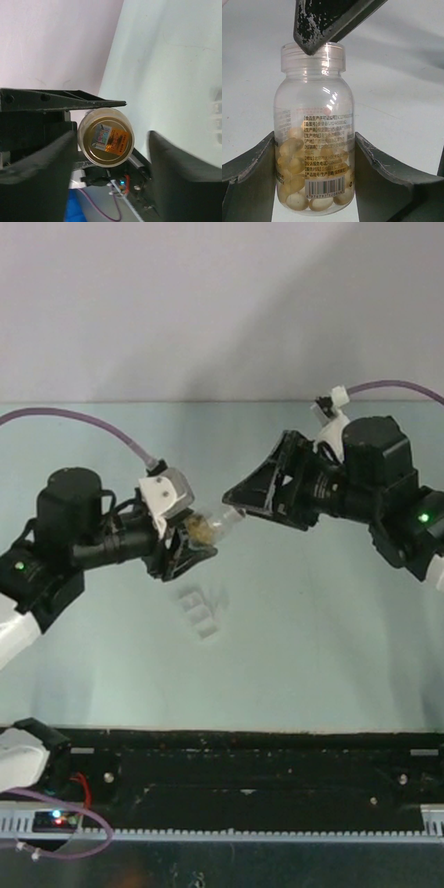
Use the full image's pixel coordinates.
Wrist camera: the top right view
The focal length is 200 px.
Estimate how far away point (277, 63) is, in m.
0.516
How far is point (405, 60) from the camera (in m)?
0.488
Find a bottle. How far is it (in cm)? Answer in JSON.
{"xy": [314, 99], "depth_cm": 10.9}
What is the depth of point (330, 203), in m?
0.109
